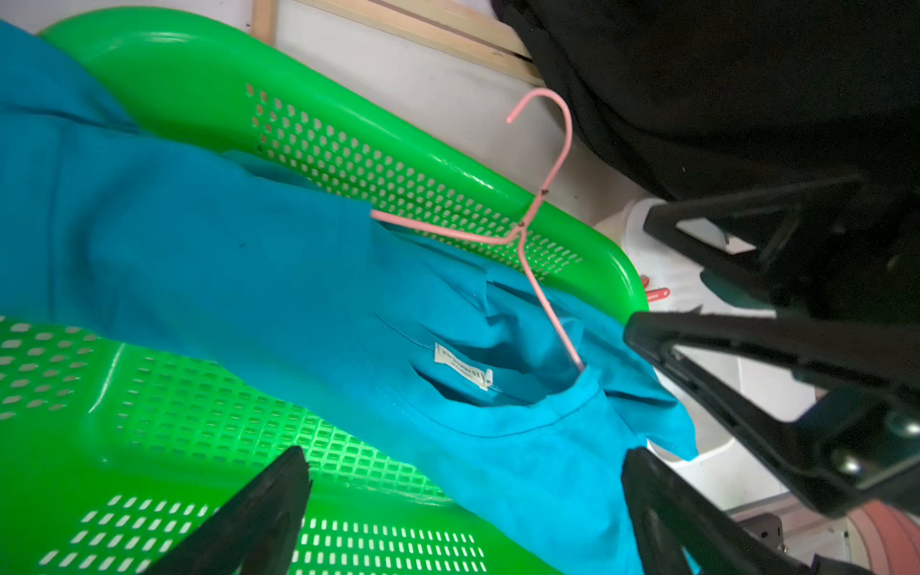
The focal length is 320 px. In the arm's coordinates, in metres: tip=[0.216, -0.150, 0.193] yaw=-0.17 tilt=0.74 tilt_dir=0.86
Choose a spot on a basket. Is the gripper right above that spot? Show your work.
Basket: at (135, 434)
Where the gripper would land: (395, 408)
Error right in the image ≈ -0.137 m
Error up in the image ≈ -0.020 m
Image right, in the arm's axes = (cos(yaw), sin(yaw)) = (cos(-0.17), sin(-0.17)) = (0.986, -0.169)
Image up, in the arm's axes = (-sin(yaw), cos(yaw)) = (0.169, 0.986)
Move = error right × image right + error up × image up = -0.137 × (0.986, -0.169) + (-0.020) × (0.169, 0.986) = (-0.138, 0.003) m
New position = tip + move = (0.216, -0.150) + (-0.138, 0.003) = (0.078, -0.147) m
Length of the move = √((-0.138)² + 0.003²) = 0.138 m
Lined up (within 0.02 m)? 0.138 ≥ 0.02, so no
